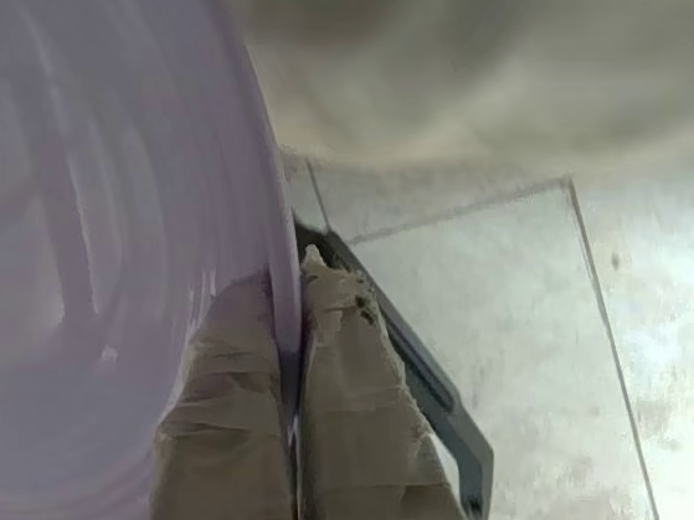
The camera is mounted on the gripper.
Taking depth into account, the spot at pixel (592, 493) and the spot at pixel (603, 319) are 15 centimetres apart.
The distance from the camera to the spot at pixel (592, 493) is 70 centimetres.
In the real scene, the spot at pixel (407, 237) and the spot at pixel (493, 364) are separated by 13 centimetres, point to point.
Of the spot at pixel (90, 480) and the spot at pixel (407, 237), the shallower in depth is the spot at pixel (90, 480).
